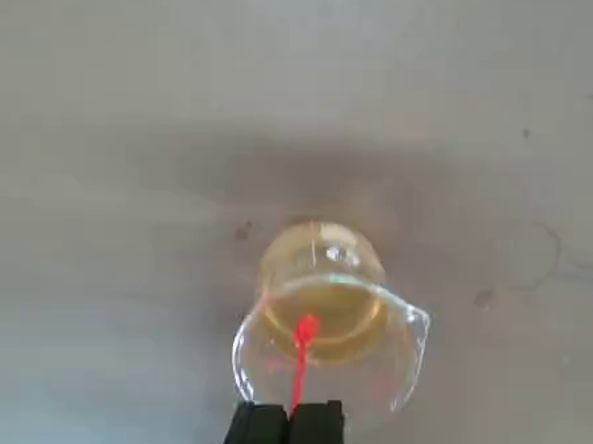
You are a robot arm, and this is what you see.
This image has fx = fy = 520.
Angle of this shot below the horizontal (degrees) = 74
